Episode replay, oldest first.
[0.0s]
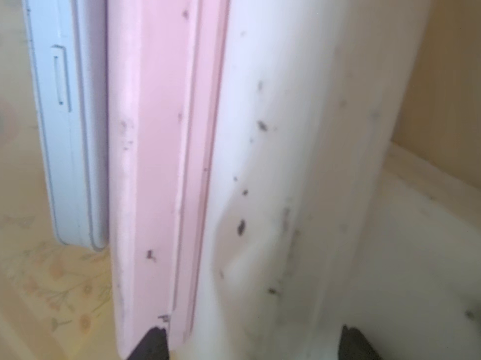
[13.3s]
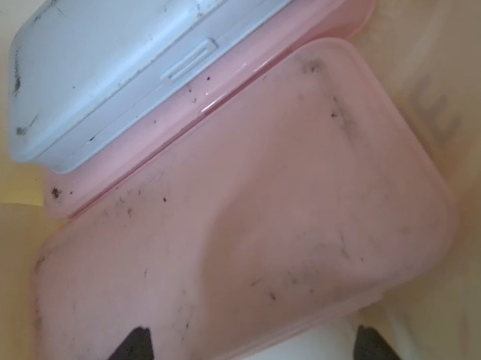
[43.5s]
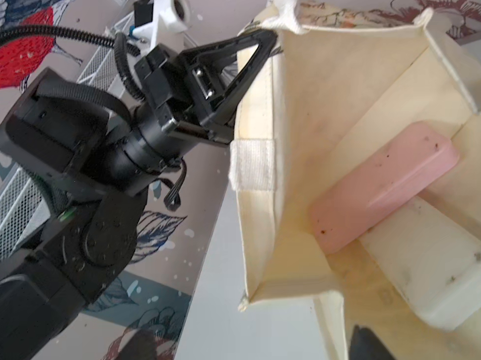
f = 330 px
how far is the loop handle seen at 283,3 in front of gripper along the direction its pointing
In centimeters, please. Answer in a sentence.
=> Looking down the gripper's axis, the fingertips are behind the loop handle seen at 283,3 by 20.3 centimeters.
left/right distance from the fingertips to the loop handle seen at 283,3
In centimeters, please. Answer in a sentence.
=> Seen from the wrist camera, the loop handle seen at 283,3 is offset from the fingertips by 2.0 centimeters right.
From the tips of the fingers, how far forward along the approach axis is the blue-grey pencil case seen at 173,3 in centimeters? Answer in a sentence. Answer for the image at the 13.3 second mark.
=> Along the tool axis, the blue-grey pencil case seen at 173,3 sits beyond the tool tip by 7.3 centimeters.
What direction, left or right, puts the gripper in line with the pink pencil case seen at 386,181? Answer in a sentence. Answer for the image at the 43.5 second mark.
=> The lateral correction needed for the pink pencil case seen at 386,181 is to the right.
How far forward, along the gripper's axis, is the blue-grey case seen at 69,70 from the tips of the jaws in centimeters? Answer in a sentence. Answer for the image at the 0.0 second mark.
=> Depth-wise, along the approach, the blue-grey case seen at 69,70 lies in front of the fingers by 6.4 centimeters.
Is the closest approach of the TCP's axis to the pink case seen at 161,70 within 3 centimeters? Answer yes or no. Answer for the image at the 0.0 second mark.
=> no
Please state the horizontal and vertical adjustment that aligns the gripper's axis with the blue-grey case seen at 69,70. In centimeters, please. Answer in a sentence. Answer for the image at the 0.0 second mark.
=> Pointing the fingers straight at the blue-grey case seen at 69,70 calls for a shift of 7.1 centimeters left and 5.9 centimeters up.
